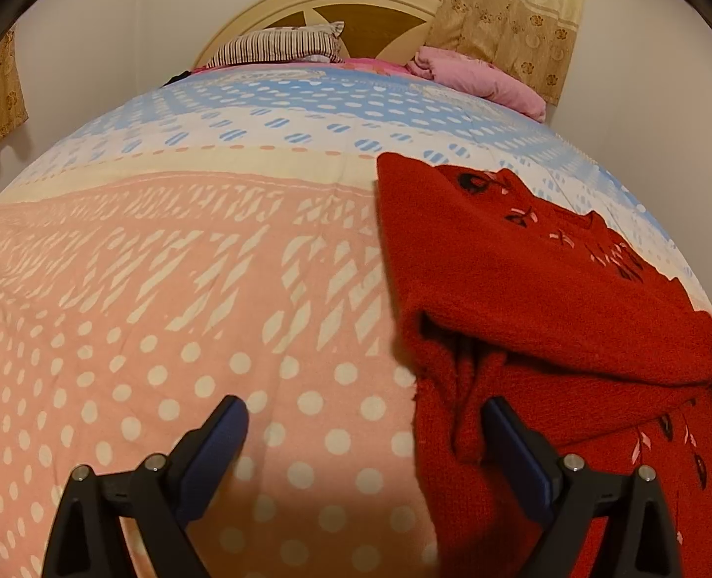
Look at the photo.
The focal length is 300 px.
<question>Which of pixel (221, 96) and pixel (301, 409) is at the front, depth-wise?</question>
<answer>Pixel (301, 409)</answer>
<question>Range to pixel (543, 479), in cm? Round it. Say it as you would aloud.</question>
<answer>Six centimetres</answer>
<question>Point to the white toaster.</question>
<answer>Not found</answer>
